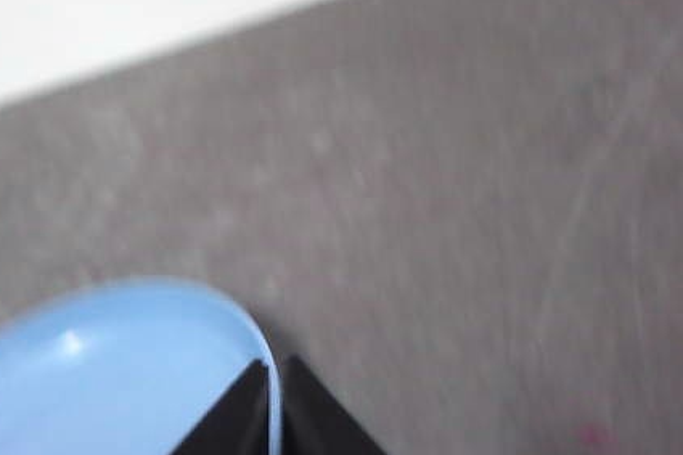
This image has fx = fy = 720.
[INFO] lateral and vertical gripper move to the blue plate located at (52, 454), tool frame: left: 0.094 m and down: 0.138 m
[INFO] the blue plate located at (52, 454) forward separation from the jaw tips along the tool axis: 0.148 m
